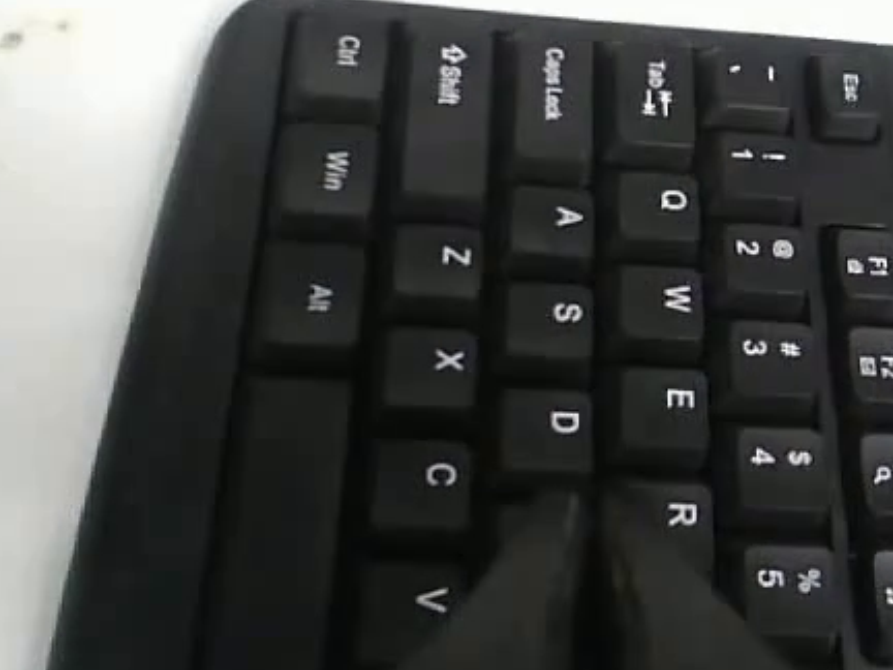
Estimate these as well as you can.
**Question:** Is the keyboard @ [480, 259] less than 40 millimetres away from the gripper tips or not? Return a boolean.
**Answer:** false

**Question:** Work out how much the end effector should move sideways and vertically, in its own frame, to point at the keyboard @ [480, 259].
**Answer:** left by 17 millimetres / up by 24 millimetres

